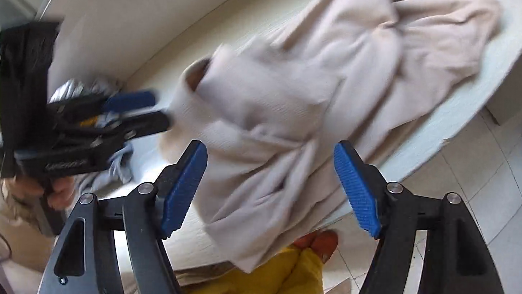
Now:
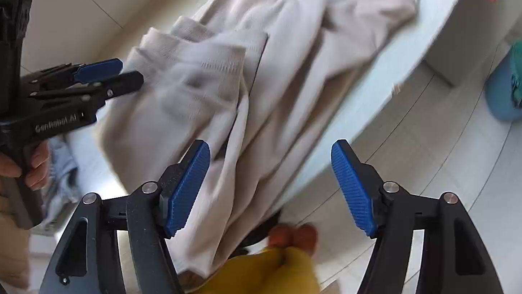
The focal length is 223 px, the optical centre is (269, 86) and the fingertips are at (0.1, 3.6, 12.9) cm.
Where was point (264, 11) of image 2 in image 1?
[343, 50]
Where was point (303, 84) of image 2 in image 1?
[371, 129]
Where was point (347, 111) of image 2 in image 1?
[398, 158]
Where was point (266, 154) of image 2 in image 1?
[324, 184]
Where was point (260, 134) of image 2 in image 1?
[321, 169]
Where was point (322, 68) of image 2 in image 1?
[388, 118]
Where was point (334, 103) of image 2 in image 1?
[389, 149]
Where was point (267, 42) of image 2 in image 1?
[341, 86]
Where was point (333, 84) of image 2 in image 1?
[393, 133]
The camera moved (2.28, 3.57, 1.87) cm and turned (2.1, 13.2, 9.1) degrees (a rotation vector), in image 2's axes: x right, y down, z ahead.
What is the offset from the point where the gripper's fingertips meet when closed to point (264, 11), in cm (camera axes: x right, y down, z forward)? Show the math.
Same point in image 1: (343, 50)
Lens distortion: small
Corrected for the turn = (343, 50) rotated by (-2.1, -13.2, -9.1) degrees = (284, 53)
Shift in y = 53 - 11 = 42 px
Pixels from centre = 53 - 86 = -33 px
Depth = (focal length * move down - pixels from centre * move ahead) / shift = (223 * 3.57 - (-33) * 1.87) / 42 = (796.11 - (-61.71)) / 42 = 857.82 / 42 = 20.4 cm
Right of the camera ~ -0.4 cm
Down from the camera ~ -7.2 cm
Offset = (right, down, depth) - fingertips = (-0.4, -7.2, 20.4) - (0.1, 3.6, 12.9) = (-0.5, -10.8, 7.5) cm
Between the fingers? no
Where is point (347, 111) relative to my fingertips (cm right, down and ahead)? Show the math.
Same point in image 1: (398, 158)
Lens distortion: too large to triangulate
Depth ~ 18.1 cm
Right of the camera ~ 6.7 cm
Down from the camera ~ 2.2 cm
Offset = (right, down, depth) - fingertips = (6.7, 2.2, 18.1) - (0.1, 3.6, 12.9) = (6.6, -1.4, 5.2) cm
Between the fingers? no
